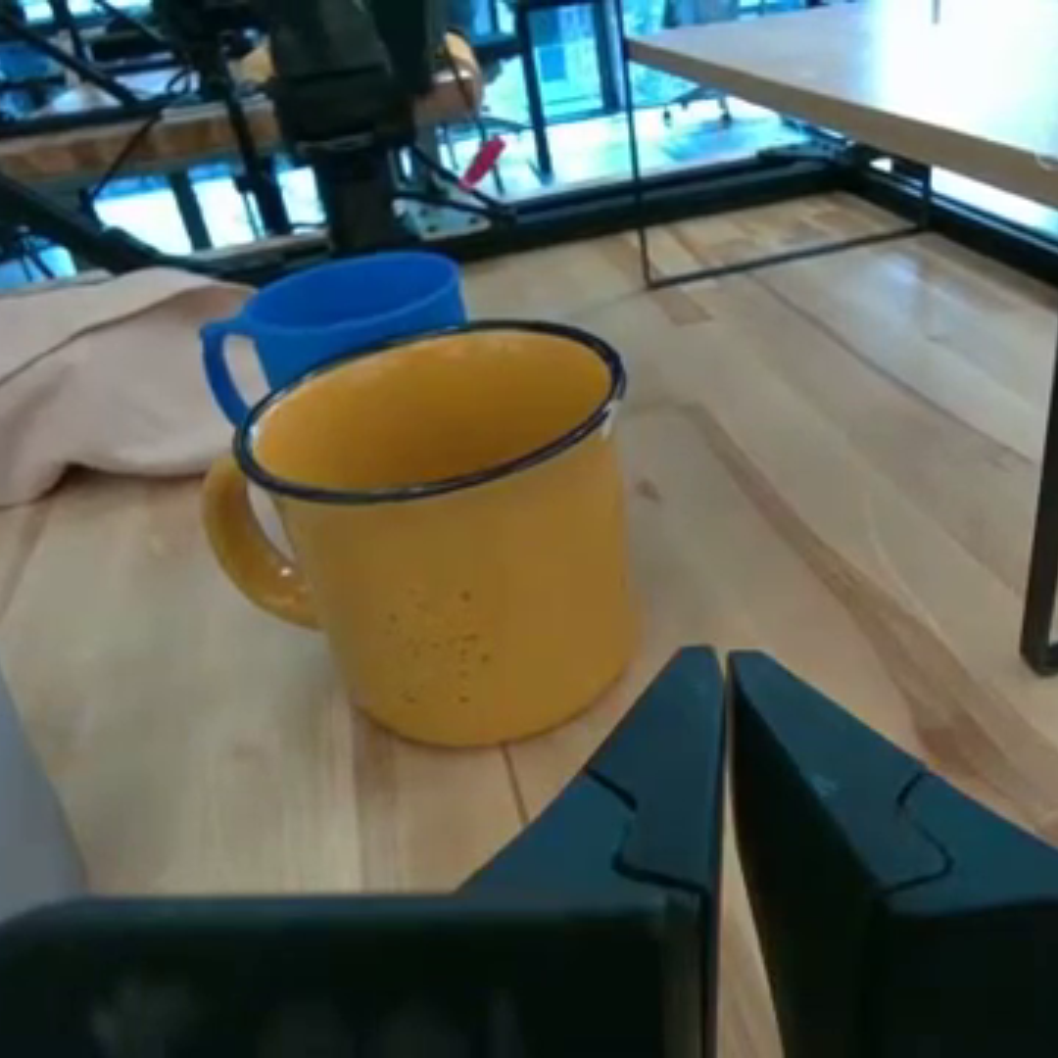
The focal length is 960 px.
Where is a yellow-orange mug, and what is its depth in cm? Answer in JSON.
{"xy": [486, 471], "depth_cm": 23.9}
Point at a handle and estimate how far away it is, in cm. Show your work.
Location: (257, 568)
Edges: (206, 476), (290, 621)
Span in pixels = sqrt((290 - 206)**2 + (621 - 476)**2) = 168 px
True span ~ 5.2 cm
Distance = focal length * true span / span in pixels = 960 * 5.2 / 168 = 29.7 cm
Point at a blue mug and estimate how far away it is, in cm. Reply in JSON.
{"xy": [360, 295], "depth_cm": 39.4}
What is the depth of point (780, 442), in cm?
44.1
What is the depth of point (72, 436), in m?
0.45
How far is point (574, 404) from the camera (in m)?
0.30
